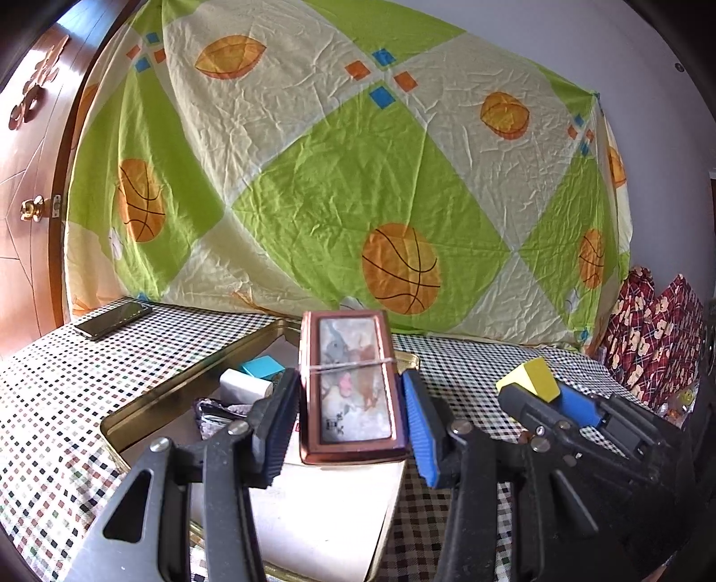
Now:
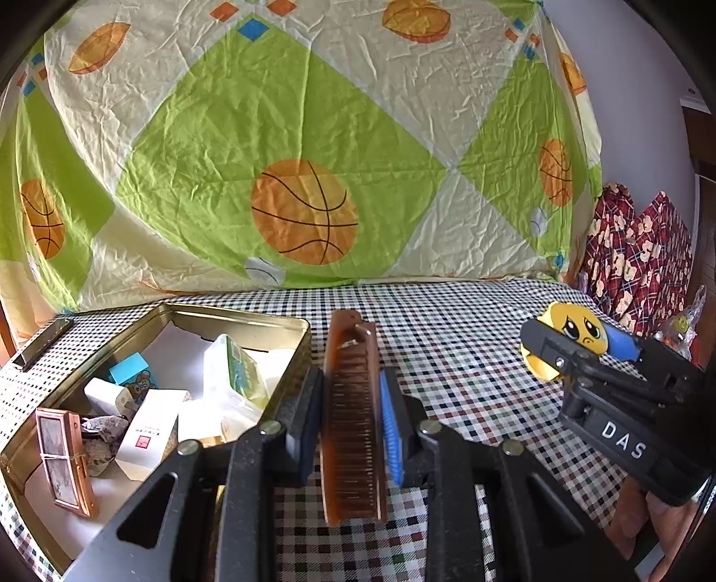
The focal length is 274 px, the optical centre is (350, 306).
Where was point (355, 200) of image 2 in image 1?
[441, 268]
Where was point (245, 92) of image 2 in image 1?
[372, 155]
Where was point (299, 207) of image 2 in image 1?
[399, 264]
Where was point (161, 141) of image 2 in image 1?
[291, 175]
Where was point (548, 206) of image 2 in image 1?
[581, 287]
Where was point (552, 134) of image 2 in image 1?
[593, 224]
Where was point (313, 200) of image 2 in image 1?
[411, 261]
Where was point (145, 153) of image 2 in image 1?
[274, 181]
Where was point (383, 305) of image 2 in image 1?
[448, 354]
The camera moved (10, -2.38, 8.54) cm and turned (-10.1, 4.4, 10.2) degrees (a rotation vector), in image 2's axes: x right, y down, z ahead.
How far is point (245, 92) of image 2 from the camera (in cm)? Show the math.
Match in image 1: (372, 155)
Lens distortion: too large to triangulate
Depth ≈ 26.9 cm
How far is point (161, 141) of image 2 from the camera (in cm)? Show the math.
Match in image 1: (291, 175)
Lens distortion: too large to triangulate
Depth ≈ 26.4 cm
